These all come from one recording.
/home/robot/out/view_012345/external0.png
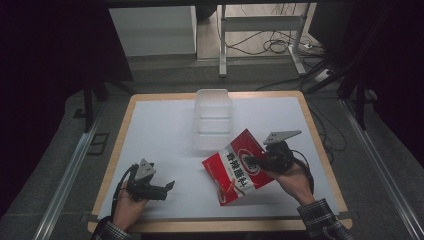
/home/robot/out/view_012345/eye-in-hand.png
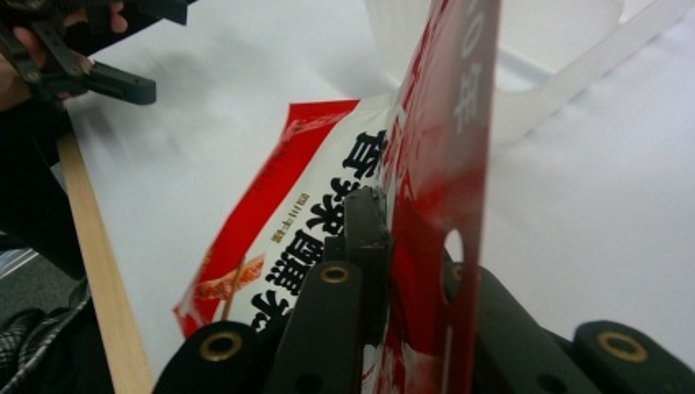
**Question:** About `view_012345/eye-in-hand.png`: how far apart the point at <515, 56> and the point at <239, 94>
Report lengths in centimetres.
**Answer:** It's about 22.6 cm.

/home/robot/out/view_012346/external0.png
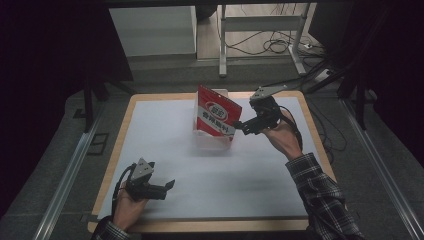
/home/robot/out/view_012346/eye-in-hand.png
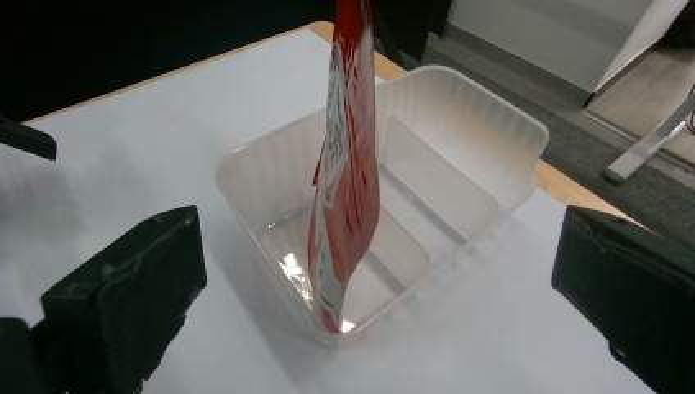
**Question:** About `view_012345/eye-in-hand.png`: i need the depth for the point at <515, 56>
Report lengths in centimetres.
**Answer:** About 26.3 cm.

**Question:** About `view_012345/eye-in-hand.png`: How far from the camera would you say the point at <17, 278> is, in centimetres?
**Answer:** Estimated at 109.1 cm.

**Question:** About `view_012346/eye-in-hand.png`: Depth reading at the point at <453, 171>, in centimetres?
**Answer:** Maybe 29.4 cm.

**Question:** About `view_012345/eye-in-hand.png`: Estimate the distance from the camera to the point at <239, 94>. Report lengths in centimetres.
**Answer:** Roughly 31.5 cm from the viewpoint.

